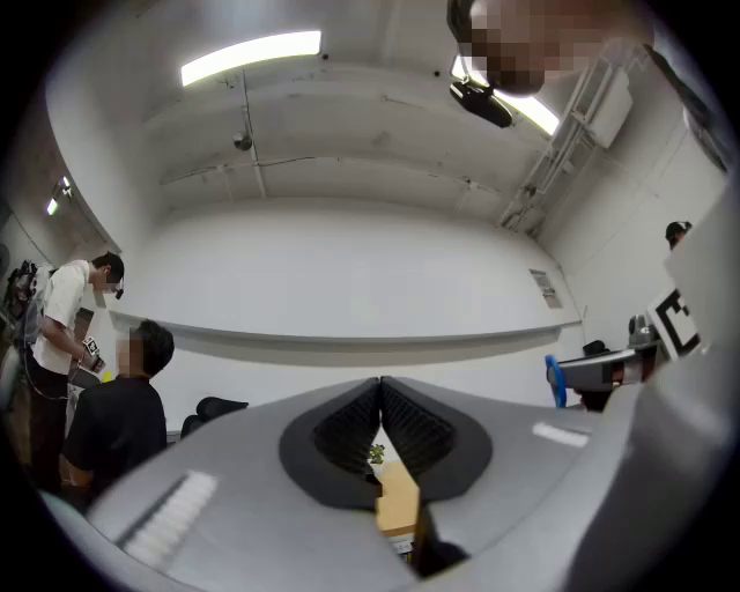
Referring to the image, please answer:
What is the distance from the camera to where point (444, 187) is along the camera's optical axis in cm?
165.4

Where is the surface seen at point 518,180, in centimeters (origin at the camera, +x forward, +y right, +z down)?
(161.1, 190.3, -147.9)

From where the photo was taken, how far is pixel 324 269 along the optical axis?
1.202 metres

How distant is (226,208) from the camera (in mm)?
1481

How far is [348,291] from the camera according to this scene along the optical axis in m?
1.131

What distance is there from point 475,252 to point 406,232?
0.748m

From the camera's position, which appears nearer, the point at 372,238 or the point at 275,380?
the point at 275,380

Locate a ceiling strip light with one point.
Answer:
(251,57)

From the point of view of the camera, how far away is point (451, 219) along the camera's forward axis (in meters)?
1.872

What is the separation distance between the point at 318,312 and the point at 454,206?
6.373 feet

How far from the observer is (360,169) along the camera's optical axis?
4.920ft

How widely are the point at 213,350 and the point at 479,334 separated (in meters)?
1.872

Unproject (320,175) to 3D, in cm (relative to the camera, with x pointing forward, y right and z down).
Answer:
(151.8, -51.0, -120.9)

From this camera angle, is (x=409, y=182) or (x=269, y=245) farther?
(x=409, y=182)

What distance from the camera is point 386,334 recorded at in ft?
3.317

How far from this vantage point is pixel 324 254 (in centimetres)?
127.8

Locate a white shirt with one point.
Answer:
(66, 289)

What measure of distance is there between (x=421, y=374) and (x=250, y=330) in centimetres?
110.2

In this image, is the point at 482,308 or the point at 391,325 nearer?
the point at 391,325
